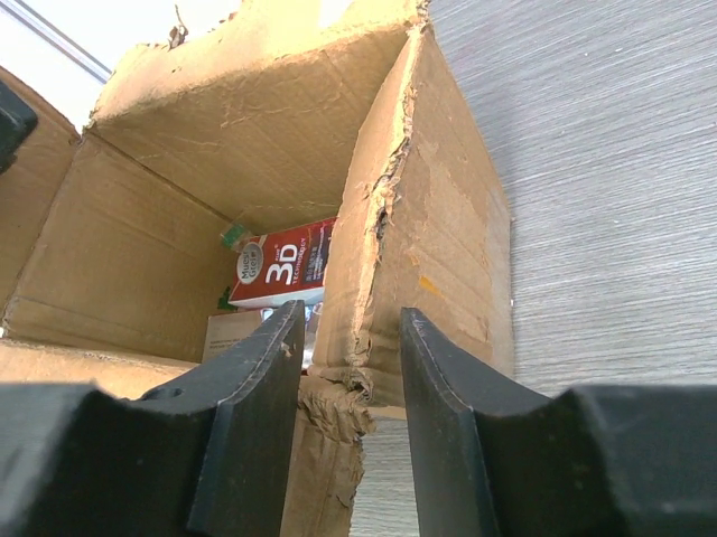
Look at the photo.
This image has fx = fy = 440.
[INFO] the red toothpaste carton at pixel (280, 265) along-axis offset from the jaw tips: 0.132 m.
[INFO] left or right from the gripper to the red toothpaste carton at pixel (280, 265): Left.
